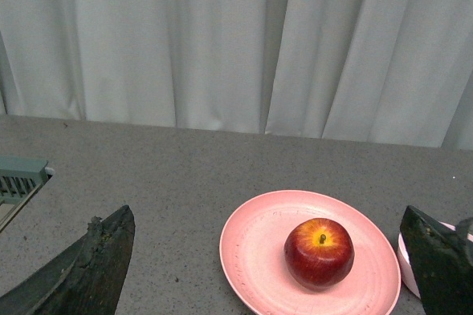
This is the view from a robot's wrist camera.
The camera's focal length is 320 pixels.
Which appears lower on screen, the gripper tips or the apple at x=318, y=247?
the apple at x=318, y=247
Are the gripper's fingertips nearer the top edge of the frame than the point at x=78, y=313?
yep
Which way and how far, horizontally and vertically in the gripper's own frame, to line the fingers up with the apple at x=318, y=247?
right by 8.4cm, down by 20.0cm
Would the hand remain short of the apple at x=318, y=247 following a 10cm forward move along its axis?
yep
